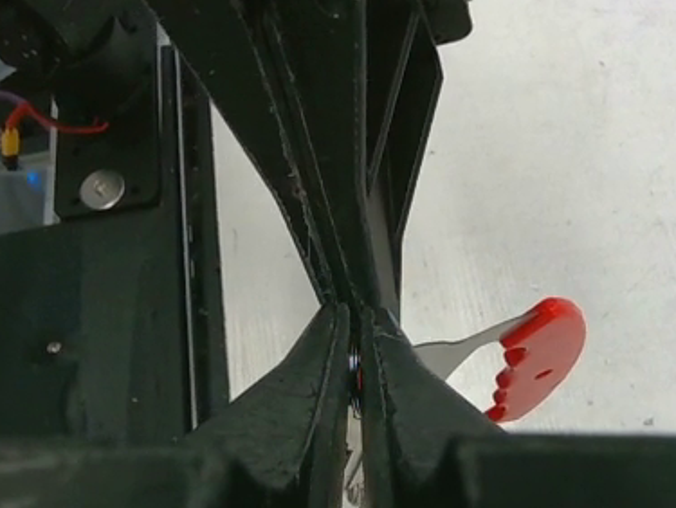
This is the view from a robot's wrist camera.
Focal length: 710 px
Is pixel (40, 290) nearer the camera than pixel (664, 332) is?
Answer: No.
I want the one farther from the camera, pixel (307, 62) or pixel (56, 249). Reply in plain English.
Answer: Pixel (56, 249) is more distant.
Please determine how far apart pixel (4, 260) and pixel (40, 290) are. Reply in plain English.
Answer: It's about 0.036 m.
